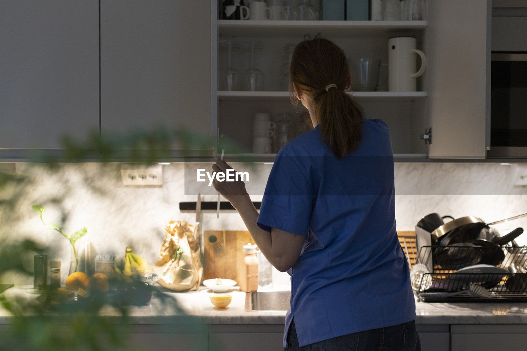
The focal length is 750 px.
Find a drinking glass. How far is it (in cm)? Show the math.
Location: (229, 70)
Edges: (227, 40), (229, 90)
Size in pixels = √((229 − 227)² + (90 − 40)²) = 50 px
True size ≈ 19.9 cm
Distance from the camera = focal length × true size ÷ size in pixels = 750 × 19.9 ÷ 50 = 298.5 cm
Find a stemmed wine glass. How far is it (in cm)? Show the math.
Location: (253, 72)
Edges: (252, 91), (256, 41)
Size in pixels = √((256 − 252)² + (91 − 41)²) = 50 px
True size ≈ 19.8 cm
Distance from the camera = focal length × true size ÷ size in pixels = 750 × 19.8 ÷ 50 = 297.0 cm
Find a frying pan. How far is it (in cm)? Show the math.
Location: (476, 234)
Edges: (434, 242), (522, 232)
Size in pixels = √((522 − 434)² + (242 − 232)²) = 89 px
True size ≈ 35.2 cm
Distance from the camera = focal length × true size ÷ size in pixels = 750 × 35.2 ÷ 89 = 296.6 cm
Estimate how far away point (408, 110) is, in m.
3.16
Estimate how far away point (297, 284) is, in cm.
233.9
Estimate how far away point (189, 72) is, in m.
2.83
